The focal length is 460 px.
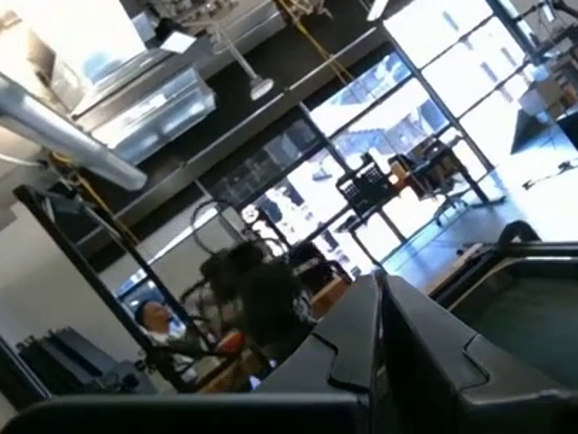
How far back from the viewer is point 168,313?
2.431 meters

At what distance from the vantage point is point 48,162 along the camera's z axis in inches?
152.04

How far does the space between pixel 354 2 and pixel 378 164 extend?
1.457 meters

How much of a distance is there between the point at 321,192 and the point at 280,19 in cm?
144.8

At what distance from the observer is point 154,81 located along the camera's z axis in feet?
11.296

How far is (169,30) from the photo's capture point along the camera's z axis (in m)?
3.002

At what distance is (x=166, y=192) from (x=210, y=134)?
544 mm

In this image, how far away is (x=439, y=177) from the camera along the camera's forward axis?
3389 mm

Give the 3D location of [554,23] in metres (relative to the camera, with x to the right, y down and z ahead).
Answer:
(1.788, -1.305, 2.914)

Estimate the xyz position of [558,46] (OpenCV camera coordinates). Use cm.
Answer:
(184.2, -116.7, 295.0)

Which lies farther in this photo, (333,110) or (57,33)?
(333,110)

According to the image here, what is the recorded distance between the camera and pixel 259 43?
3.740m

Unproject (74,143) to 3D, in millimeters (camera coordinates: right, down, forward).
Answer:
(-1145, -398, 2643)

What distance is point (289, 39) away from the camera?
3.737 m

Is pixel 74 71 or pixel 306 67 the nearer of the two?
pixel 74 71

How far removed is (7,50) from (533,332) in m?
3.228

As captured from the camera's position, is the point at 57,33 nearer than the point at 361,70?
Yes

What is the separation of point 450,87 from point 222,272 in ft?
11.651

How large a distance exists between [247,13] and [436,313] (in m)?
3.864

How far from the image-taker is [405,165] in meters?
3.321

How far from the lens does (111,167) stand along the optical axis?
308.5 cm
